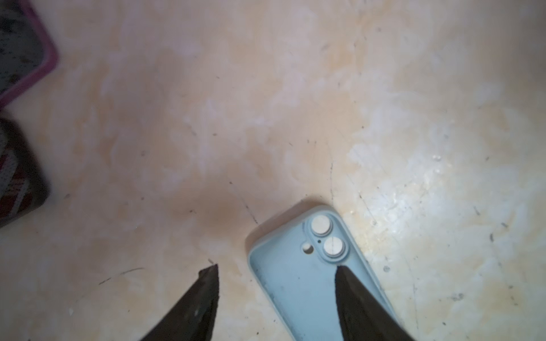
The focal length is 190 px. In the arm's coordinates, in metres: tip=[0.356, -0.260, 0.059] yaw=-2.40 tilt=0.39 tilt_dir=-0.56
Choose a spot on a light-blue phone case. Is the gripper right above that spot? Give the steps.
Light-blue phone case: at (294, 275)
Spot straight below the gripper: (282, 235)
Gap right in the picture ~ 0.009 m
Gap up in the picture ~ -0.030 m
Picture right, in the arm's axes = (cos(yaw), sin(yaw)) = (cos(-2.40), sin(-2.40)) = (-0.737, -0.675)
Picture up, in the arm's axes = (-sin(yaw), cos(yaw)) = (0.675, -0.737)
Move = gap right * picture right + gap up * picture up = 0.009 * (-0.737, -0.675) + (-0.030) * (0.675, -0.737) = (-0.027, 0.016) m
Goal = tip + move = (0.356, -0.260) + (-0.027, 0.016) = (0.329, -0.244) m
Distance to move = sqrt((-0.027)**2 + 0.016**2) = 0.031 m
Lined up (within 0.02 m)? 0.031 >= 0.02, so no
